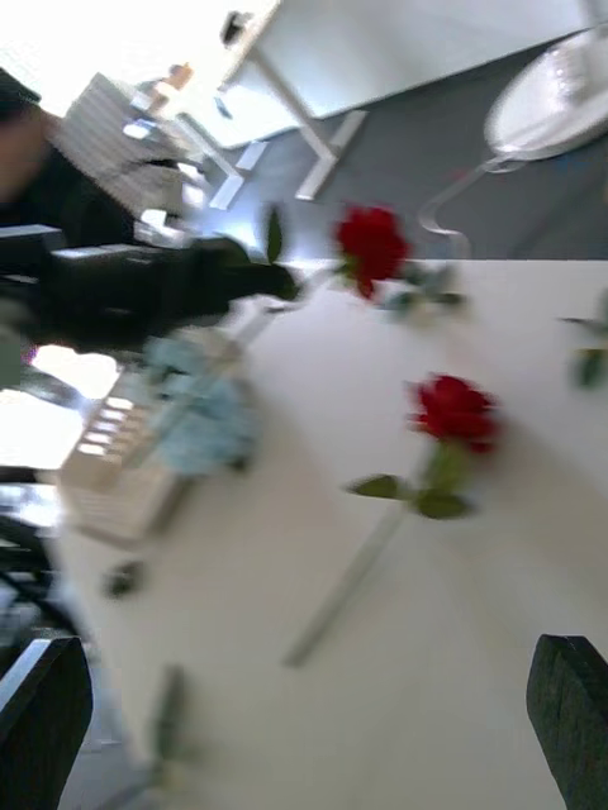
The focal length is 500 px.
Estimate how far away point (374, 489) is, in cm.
53.9
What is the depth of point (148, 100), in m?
2.751
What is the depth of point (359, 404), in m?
0.622
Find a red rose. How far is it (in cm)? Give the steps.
Pixel: (376, 243)
Edges: (359, 208), (388, 278)
Size in pixels = √((388 − 359)² + (278 − 208)²) = 76 px
Actual size ≈ 6.7 cm
Distance from the camera = focal length × actual size ÷ size in pixels = 500 × 6.7 ÷ 76 = 44.1 cm
